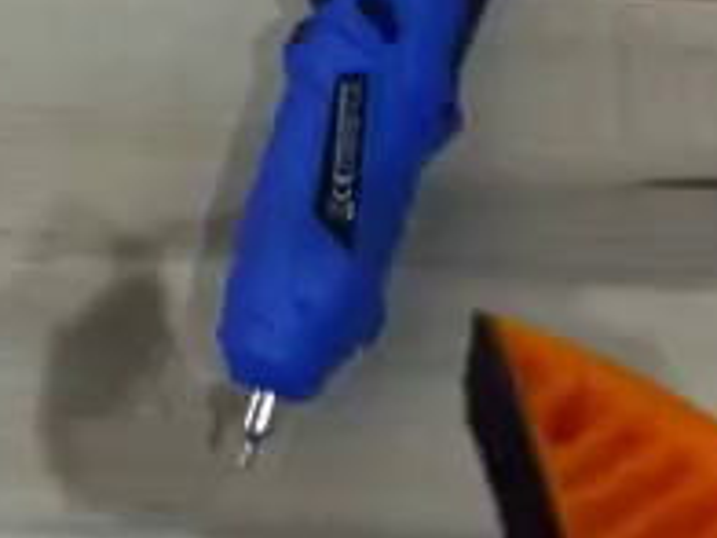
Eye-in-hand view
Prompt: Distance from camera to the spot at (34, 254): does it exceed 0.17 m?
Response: yes

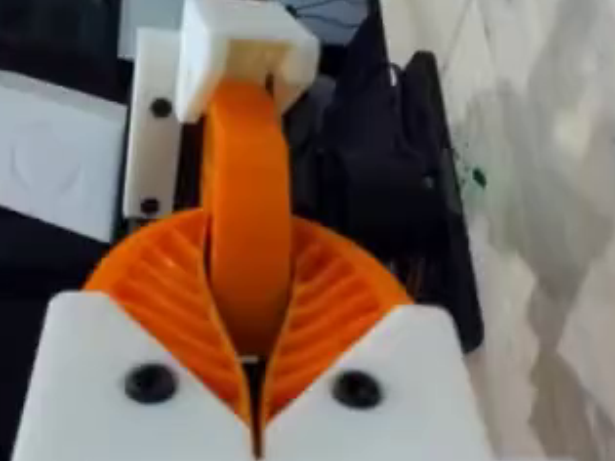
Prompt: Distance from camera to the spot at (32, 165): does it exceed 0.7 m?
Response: no

